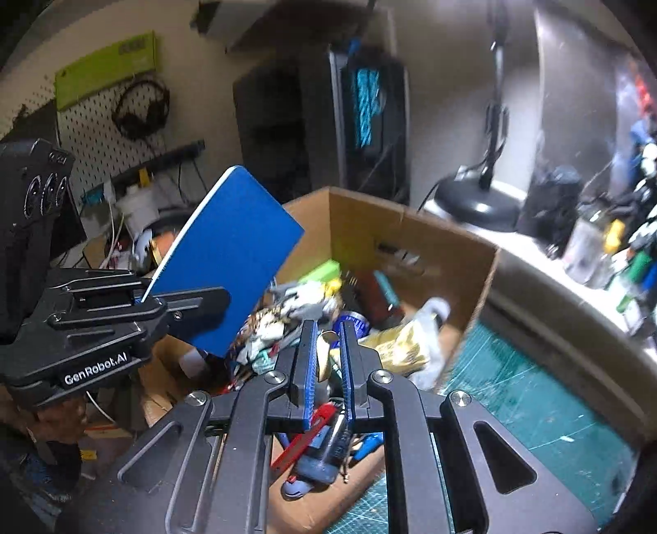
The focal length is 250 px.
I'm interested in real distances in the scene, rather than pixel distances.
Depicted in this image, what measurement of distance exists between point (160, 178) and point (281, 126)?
490mm

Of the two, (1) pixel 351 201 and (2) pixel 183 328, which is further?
(1) pixel 351 201

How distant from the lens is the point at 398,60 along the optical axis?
0.335m

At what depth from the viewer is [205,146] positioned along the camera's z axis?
0.716 m

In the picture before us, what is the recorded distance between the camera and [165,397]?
178 millimetres

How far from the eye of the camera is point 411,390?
0.232 ft

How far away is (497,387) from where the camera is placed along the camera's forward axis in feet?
0.820

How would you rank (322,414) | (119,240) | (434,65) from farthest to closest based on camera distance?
(119,240) > (434,65) > (322,414)

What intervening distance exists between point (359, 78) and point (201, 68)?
62.0 cm

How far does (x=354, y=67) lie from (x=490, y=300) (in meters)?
0.432

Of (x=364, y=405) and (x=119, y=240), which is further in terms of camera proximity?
(x=119, y=240)

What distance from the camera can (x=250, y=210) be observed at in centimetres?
15.2

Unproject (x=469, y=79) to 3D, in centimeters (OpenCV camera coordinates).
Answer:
(26.7, -34.7, 32.3)

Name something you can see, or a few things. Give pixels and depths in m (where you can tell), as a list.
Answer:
- open cardboard box (411, 230): 0.320 m
- green cutting mat (513, 394): 0.234 m
- pegboard wall (95, 119)
- dark tower case (361, 119): 0.345 m
- red utility knife (306, 436)
- thin blue notebook (230, 259): 0.152 m

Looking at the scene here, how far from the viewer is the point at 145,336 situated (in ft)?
0.287

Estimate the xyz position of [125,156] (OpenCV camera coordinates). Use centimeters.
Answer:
(-66.2, -35.5, 58.0)

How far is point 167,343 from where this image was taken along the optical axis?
0.840ft

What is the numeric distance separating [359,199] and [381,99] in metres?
0.182
